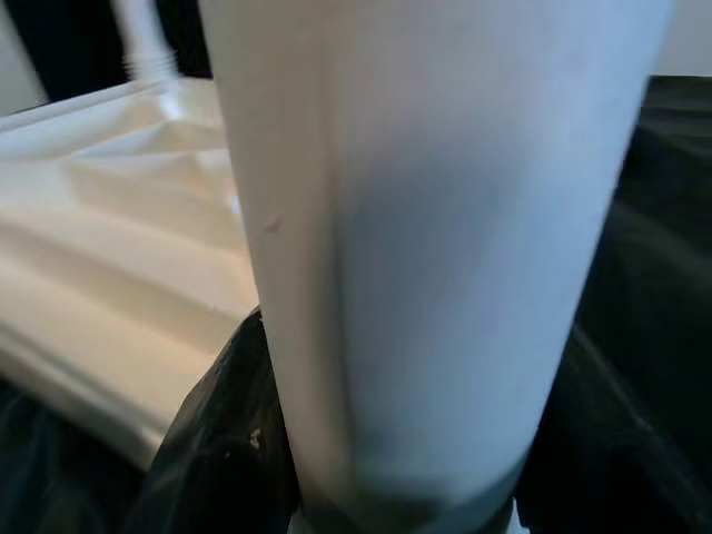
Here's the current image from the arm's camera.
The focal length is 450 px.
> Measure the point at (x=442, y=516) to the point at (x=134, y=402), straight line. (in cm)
10.9
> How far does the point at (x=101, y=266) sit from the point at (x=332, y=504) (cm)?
16.3
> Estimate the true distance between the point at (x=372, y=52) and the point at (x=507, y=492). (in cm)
5.9
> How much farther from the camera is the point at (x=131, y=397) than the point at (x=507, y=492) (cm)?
7.4
